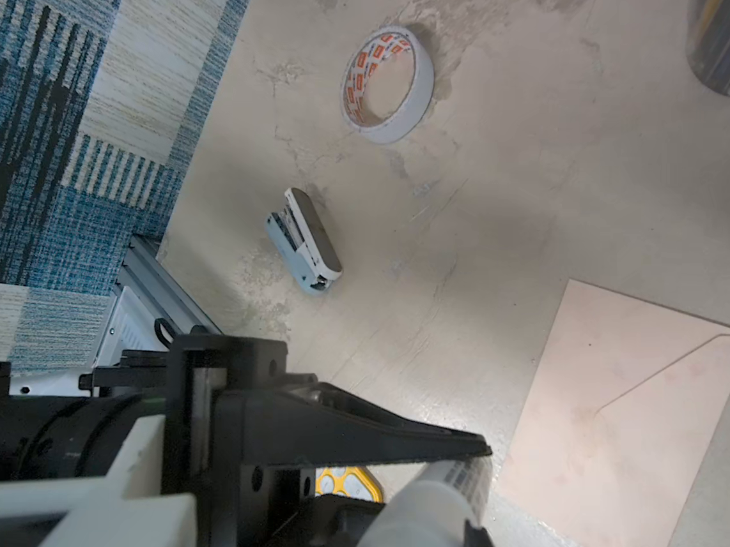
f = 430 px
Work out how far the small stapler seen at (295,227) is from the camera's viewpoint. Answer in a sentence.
The depth of the small stapler seen at (295,227) is 431 mm.
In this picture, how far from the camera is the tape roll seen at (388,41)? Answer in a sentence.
The distance between the lens and the tape roll seen at (388,41) is 398 mm.
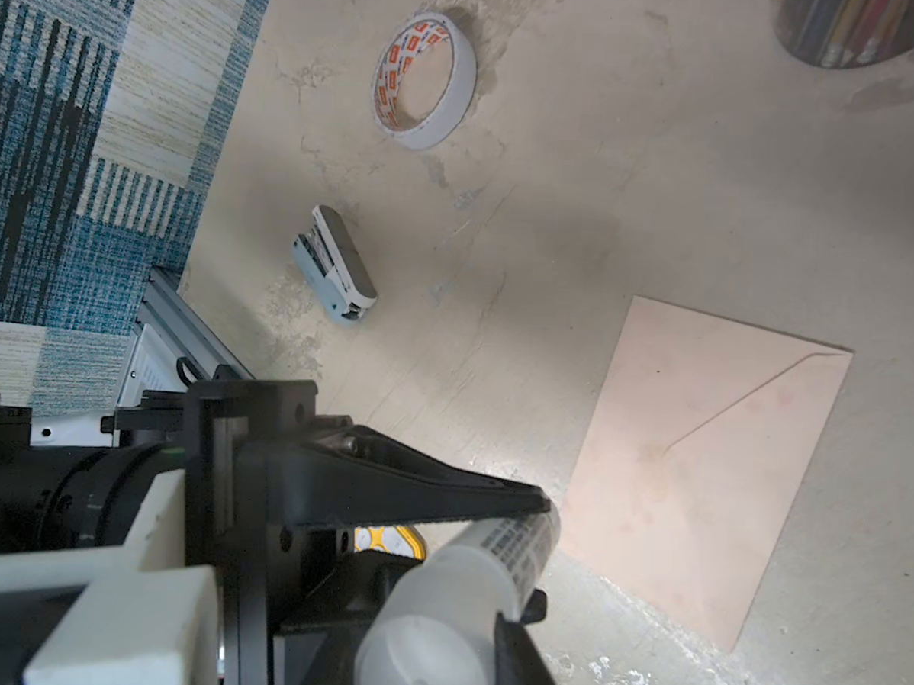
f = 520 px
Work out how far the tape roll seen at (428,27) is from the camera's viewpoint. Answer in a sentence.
The depth of the tape roll seen at (428,27) is 411 mm.
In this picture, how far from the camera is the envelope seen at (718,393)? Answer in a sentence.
The distance between the lens and the envelope seen at (718,393) is 290 mm.
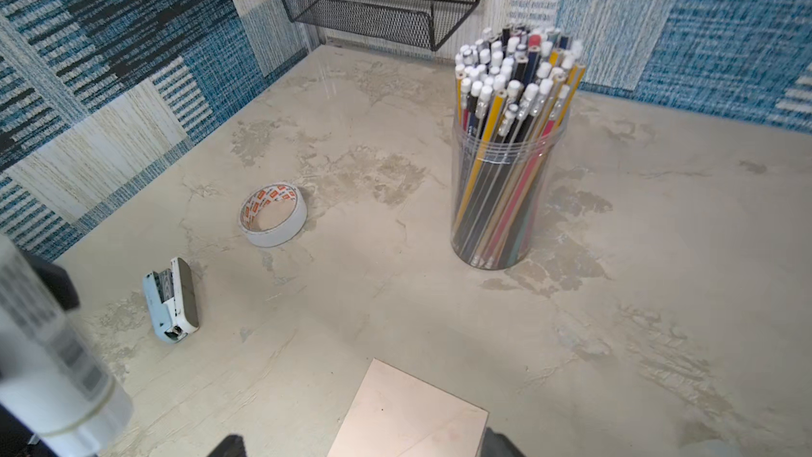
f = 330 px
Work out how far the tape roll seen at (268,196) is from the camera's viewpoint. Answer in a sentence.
The depth of the tape roll seen at (268,196) is 469 mm.
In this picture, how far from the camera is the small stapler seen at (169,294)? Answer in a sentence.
The distance between the lens and the small stapler seen at (169,294) is 390 mm.
